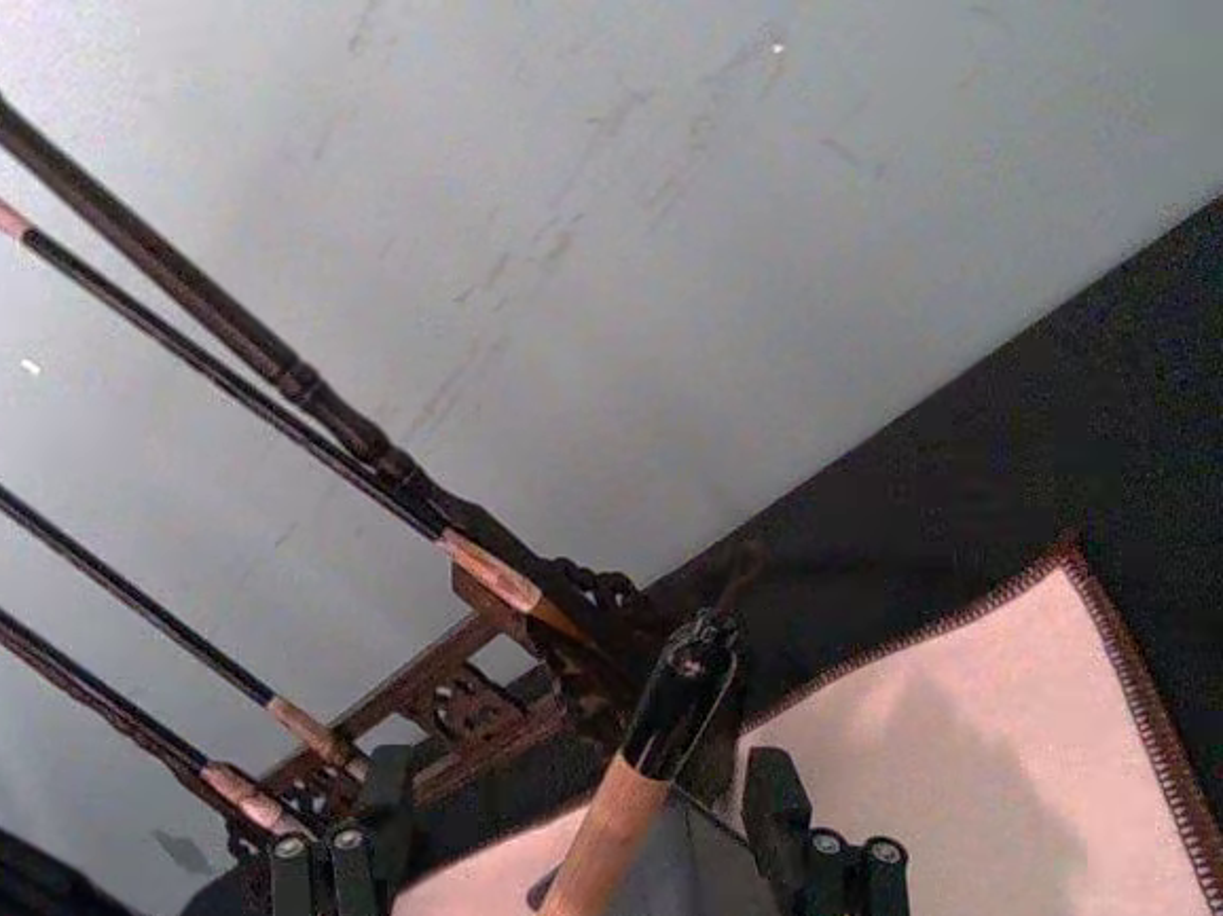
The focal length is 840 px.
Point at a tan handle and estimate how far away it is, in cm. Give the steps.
Position in the image: (627, 802)
Edge pixels: (571, 846), (624, 873)
Apparent span = √((624 - 571)² + (873 - 846)²) = 59 px
True span ≈ 1.3 cm
Depth = focal length × true span / apparent span = 840 × 1.3 / 59 = 18.5 cm
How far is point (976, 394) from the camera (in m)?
0.34
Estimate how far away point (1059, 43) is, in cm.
29.4
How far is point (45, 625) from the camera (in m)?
0.68
